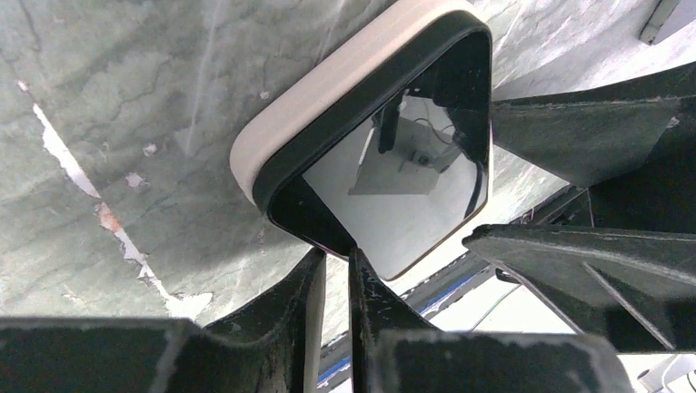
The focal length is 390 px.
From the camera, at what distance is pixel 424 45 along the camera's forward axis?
0.295ft

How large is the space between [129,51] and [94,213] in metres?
0.04

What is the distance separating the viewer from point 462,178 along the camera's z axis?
0.15 meters

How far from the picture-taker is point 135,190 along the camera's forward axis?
0.09 m

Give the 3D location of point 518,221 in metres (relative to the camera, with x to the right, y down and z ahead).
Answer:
(0.151, 0.022, 0.344)

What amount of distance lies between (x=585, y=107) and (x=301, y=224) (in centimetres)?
11.0

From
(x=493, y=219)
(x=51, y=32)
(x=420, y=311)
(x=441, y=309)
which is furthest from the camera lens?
(x=441, y=309)

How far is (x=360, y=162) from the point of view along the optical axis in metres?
0.10

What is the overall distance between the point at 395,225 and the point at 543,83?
10.8cm

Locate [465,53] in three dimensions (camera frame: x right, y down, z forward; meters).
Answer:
(0.028, -0.034, 0.094)

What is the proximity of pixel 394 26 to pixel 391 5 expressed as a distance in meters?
0.01

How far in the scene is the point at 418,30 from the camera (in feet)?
0.30

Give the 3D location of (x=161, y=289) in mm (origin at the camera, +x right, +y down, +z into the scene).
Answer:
(-59, 30, 123)

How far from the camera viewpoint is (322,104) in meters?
0.09

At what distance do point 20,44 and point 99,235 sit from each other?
0.156 ft

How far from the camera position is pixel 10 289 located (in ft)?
0.30

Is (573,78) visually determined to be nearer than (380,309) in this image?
No

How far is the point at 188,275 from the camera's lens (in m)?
0.12

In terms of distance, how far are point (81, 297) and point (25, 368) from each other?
88mm

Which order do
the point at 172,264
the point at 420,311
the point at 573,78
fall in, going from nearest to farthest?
the point at 172,264 → the point at 573,78 → the point at 420,311

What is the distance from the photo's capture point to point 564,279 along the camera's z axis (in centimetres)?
13.5

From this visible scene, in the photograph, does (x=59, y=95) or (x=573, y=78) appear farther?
(x=573, y=78)

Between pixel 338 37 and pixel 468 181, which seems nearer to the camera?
pixel 338 37
